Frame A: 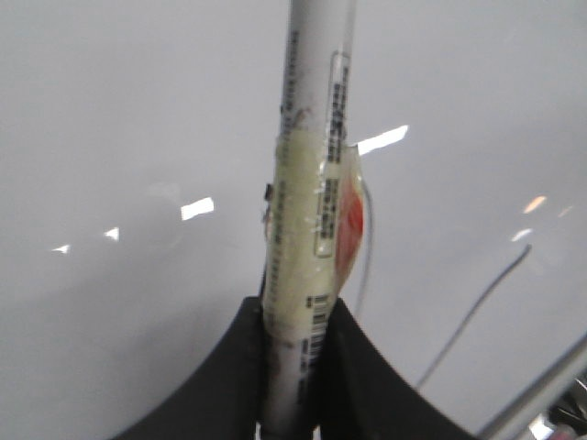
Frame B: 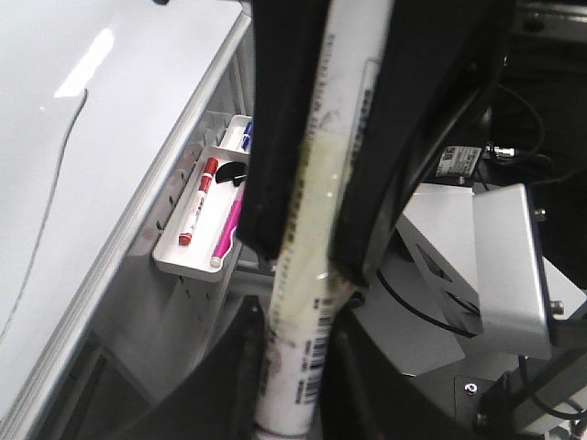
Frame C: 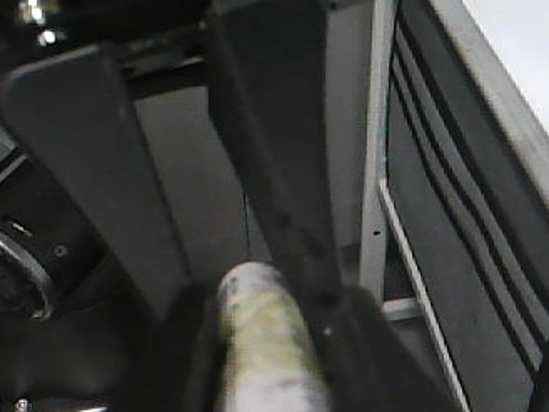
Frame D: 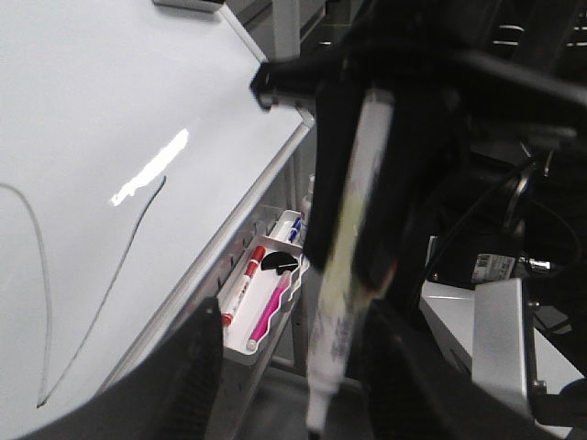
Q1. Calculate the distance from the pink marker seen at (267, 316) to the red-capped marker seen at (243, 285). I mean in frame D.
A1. Roughly 2.6 in

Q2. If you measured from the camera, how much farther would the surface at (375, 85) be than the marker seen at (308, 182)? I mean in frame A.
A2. Roughly 5.4 in

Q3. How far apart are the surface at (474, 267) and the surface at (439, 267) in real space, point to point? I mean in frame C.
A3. Roughly 4.7 in

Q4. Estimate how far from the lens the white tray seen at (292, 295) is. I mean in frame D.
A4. Roughly 25.9 in

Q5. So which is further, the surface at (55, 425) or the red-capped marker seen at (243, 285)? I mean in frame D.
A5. The red-capped marker seen at (243, 285)

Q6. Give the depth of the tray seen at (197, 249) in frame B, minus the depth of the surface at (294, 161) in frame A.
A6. 18.2 in

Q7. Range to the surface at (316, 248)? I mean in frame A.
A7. Roughly 3.5 in

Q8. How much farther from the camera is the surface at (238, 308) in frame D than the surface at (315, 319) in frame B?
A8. 20.6 in

